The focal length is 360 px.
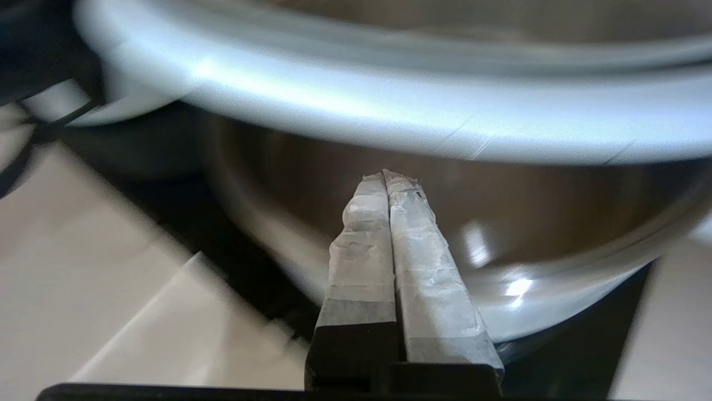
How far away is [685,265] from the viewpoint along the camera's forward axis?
24.7 centimetres

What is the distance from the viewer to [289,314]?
0.272 meters

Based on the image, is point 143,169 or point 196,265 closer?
point 196,265

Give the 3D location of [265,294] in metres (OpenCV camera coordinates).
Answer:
(-0.073, 0.073, 0.284)

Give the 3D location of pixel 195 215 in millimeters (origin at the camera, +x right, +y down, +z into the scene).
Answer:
(-155, 13, 340)

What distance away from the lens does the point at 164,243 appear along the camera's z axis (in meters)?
0.326

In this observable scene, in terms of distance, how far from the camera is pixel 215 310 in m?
0.282

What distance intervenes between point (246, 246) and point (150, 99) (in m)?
0.251

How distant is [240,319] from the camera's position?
275mm

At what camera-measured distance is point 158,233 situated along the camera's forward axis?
33.3 centimetres

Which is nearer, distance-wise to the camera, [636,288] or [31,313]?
[636,288]

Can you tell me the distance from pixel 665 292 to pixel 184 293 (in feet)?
1.171

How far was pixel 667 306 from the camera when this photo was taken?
0.235 m

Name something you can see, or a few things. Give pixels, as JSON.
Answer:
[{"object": "bowl", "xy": [556, 223]}]

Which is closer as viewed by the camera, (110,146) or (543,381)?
(543,381)

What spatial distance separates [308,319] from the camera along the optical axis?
0.879ft

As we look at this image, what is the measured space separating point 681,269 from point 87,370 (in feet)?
1.447

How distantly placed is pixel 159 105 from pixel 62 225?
0.570 ft
